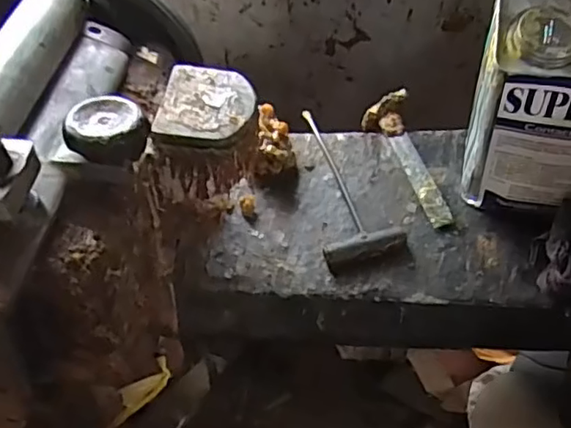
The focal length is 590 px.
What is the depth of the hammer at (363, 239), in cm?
69.1
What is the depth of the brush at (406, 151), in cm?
70.4
